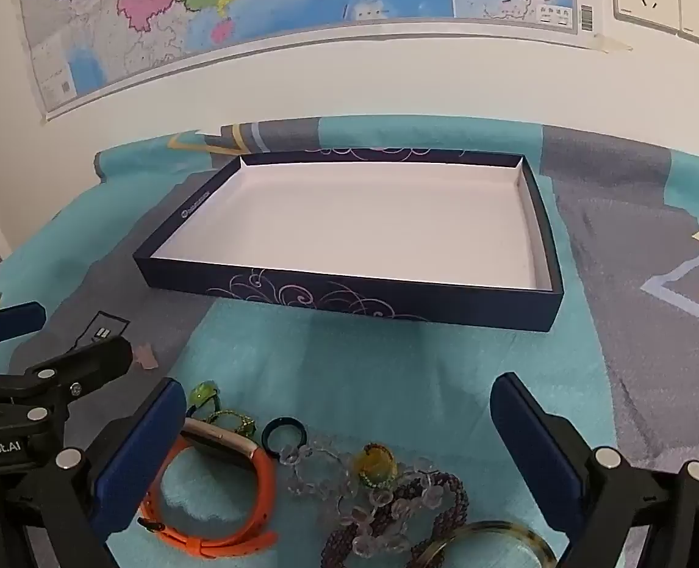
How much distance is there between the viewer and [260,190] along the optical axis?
1.232 feet

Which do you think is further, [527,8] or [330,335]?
[527,8]

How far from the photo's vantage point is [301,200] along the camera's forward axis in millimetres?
343

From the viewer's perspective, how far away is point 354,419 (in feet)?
0.575

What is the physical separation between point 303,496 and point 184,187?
0.386 meters

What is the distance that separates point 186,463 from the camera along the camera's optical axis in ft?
0.526

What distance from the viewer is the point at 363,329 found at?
0.220 meters

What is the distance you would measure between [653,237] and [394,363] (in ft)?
0.850

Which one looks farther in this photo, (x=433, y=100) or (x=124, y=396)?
(x=433, y=100)

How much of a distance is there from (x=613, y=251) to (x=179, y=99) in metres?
0.552

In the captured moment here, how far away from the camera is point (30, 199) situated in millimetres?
728

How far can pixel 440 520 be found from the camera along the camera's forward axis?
129 millimetres

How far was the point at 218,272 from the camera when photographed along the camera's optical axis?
0.775 ft

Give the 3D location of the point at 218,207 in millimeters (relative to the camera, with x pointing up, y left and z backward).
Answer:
(76, 130, -351)

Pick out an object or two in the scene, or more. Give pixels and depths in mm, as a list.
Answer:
- bed cover [638,404]: 147 mm

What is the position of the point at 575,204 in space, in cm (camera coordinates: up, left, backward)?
(7.0, -20.6, -28.9)

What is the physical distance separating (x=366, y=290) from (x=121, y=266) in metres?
0.240

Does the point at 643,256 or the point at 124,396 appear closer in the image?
the point at 124,396
